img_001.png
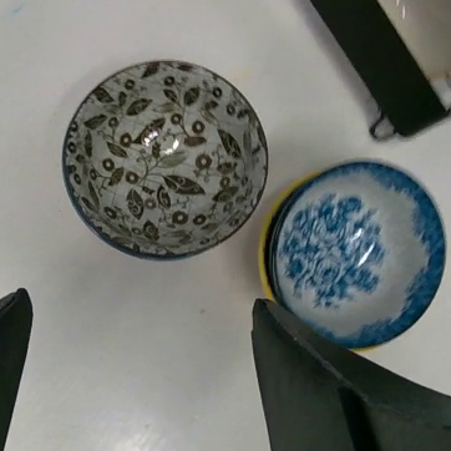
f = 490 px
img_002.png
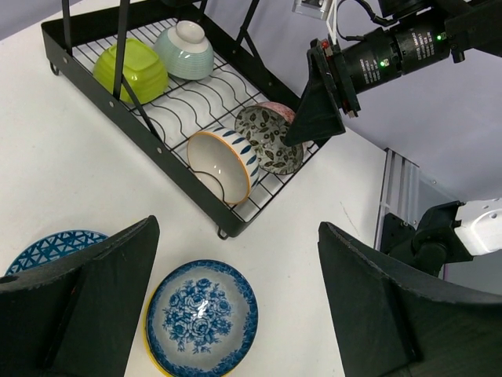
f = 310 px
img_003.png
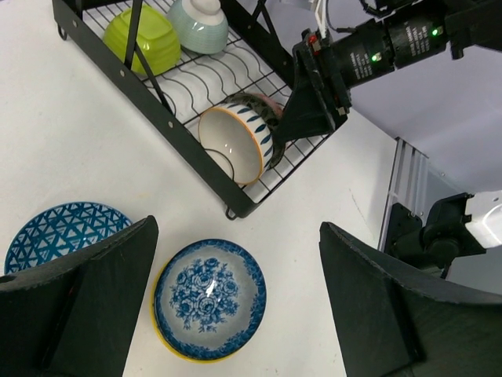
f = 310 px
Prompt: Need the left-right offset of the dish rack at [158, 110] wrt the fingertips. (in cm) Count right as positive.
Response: -11.7

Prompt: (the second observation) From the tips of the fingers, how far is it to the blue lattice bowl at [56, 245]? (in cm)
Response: 26.0

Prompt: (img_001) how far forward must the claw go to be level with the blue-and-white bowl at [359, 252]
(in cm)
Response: 14.2

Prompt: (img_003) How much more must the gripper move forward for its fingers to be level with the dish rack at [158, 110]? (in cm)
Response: 25.0

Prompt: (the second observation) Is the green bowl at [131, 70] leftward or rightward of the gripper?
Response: left

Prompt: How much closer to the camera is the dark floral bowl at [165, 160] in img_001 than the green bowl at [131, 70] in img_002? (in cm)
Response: 11.6

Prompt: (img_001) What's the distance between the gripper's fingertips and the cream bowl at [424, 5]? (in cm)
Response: 34.8

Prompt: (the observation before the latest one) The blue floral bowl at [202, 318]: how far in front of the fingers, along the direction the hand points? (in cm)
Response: 3.2

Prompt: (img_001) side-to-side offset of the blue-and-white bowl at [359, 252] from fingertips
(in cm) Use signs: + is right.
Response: 14.7

